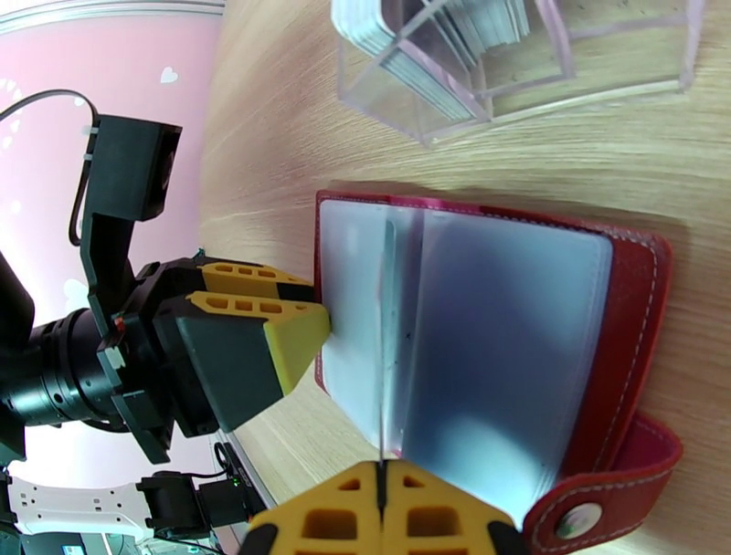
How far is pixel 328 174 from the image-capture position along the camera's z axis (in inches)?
7.49

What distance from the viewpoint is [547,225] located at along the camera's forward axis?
85 millimetres

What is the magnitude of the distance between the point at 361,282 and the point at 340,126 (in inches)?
3.25

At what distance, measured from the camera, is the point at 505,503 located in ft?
0.312

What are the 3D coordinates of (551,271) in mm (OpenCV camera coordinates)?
(41, -3, 84)

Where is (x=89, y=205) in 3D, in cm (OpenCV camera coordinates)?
(-11.7, -3.3, 11.8)

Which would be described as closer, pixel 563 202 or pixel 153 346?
pixel 563 202

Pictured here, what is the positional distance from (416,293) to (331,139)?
105 mm

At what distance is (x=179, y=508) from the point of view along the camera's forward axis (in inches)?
13.28

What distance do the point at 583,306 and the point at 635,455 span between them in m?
0.040

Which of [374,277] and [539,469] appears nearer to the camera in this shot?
[539,469]

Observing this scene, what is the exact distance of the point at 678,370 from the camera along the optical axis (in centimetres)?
6.4

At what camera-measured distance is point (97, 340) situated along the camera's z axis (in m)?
0.138

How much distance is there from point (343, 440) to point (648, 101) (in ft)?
0.655

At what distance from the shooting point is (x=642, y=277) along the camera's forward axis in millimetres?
66

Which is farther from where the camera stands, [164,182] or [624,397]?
[164,182]

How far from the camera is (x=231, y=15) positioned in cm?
43.3
